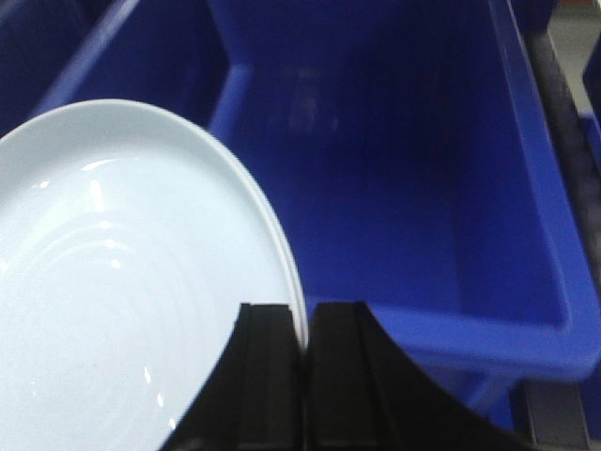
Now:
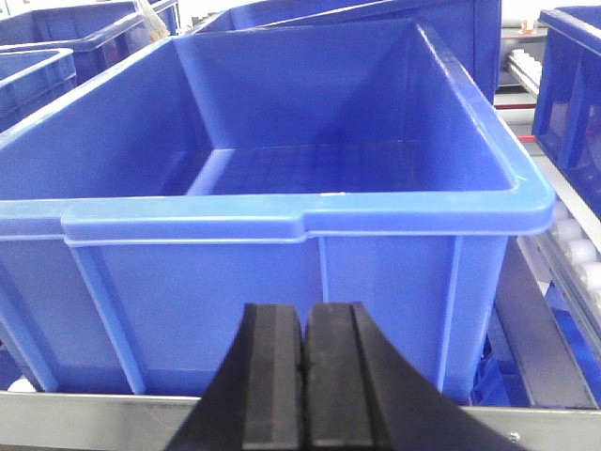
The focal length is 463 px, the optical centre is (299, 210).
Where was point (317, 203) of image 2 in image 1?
hidden
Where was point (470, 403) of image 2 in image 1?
hidden
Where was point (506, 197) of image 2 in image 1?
[557, 343]
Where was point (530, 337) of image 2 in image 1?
hidden
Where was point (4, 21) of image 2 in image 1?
out of view
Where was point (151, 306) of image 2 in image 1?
hidden
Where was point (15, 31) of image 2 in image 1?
out of view
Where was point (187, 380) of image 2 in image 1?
hidden
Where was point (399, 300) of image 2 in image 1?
hidden
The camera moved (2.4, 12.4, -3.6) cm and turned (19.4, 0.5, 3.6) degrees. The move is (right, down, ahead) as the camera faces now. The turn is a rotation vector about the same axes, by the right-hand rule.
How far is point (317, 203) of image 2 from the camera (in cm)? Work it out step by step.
Same point in image 1: hidden, so can't triangulate
Depth by eye ≈ 22.4 cm
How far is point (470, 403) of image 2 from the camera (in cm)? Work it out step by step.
Same point in image 1: hidden, so can't triangulate
Depth by eye ≈ 30.5 cm
